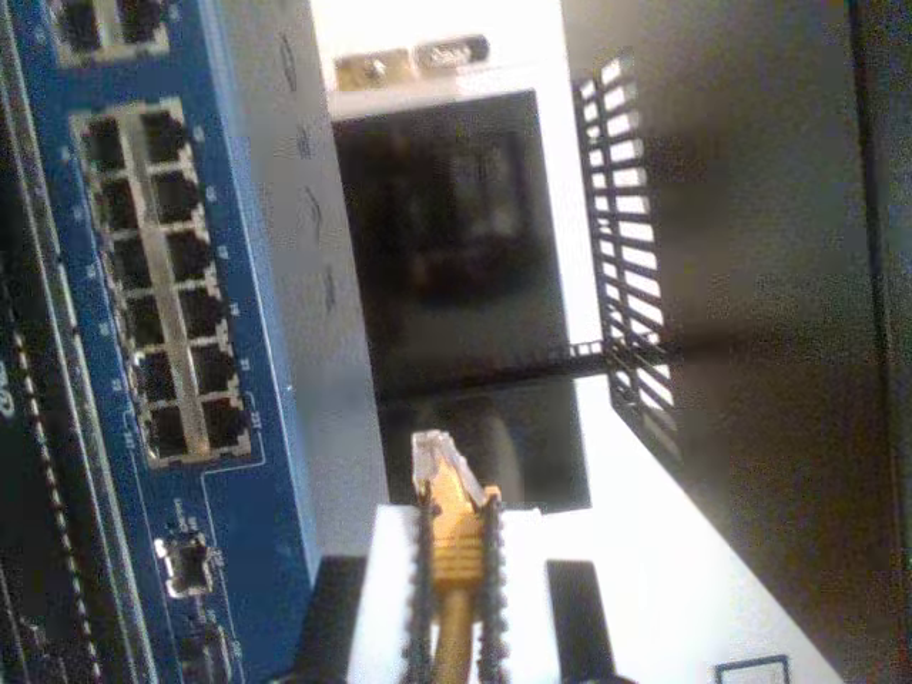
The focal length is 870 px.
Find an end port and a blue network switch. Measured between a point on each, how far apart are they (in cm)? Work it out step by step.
End port: pixel (185, 552), depth ≈ 22.0 cm
Blue network switch: pixel (168, 120), depth ≈ 20.2 cm
Offset across the image ≈ 10.4 cm
Depth offset = 22.0 - 20.2 = 1.8 cm
Straight-line distance = √(offset across the image² + depth offset²) = √(10.4² + 1.8²) = 10.6 cm
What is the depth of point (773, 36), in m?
0.269
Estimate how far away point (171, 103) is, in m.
0.202
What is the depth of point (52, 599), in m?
0.209
